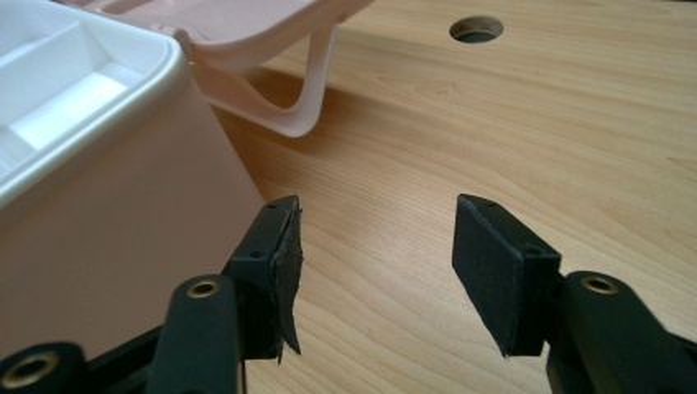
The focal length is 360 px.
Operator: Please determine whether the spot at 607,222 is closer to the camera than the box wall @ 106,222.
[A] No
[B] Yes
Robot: A
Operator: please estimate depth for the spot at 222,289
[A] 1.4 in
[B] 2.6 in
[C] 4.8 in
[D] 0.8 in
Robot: B
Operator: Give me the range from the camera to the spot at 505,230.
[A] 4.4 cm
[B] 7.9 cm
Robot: B
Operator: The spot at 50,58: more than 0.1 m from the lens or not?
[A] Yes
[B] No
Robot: A
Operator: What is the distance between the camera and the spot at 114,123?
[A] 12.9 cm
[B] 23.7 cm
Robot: A
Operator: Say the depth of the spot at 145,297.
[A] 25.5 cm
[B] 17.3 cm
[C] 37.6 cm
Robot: B
